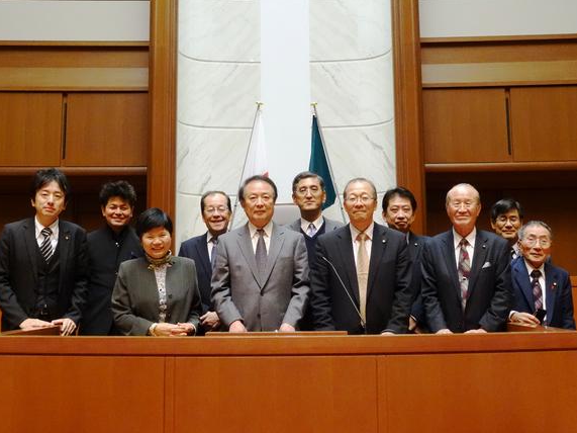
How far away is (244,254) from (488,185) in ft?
10.6

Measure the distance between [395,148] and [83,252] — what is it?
274cm

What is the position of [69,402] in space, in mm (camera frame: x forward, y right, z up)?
(2056, -693, -585)

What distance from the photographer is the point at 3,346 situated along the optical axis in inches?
81.8

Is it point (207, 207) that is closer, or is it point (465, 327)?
point (465, 327)

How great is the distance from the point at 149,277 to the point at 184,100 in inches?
107

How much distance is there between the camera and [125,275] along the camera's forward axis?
2.58 meters

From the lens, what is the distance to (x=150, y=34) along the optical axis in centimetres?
496

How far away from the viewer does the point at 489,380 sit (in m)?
2.06

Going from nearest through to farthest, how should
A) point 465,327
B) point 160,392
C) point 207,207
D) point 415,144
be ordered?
point 160,392, point 465,327, point 207,207, point 415,144

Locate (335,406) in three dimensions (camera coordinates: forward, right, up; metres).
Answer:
(2.05, 0.15, -0.60)

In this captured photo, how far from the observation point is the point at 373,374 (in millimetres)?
2058

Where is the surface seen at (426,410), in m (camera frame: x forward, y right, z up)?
(2.04, 0.43, -0.61)

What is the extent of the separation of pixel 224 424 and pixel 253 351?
0.79 feet

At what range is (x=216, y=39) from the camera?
16.7ft

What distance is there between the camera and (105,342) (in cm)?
206

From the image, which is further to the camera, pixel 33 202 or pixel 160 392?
pixel 33 202

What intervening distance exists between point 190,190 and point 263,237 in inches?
89.2

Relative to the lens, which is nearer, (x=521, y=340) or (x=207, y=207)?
(x=521, y=340)

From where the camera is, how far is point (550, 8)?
206 inches

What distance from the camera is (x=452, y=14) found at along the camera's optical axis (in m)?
5.29

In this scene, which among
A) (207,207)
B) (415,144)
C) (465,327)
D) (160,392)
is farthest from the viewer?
(415,144)

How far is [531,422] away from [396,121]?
3.15m
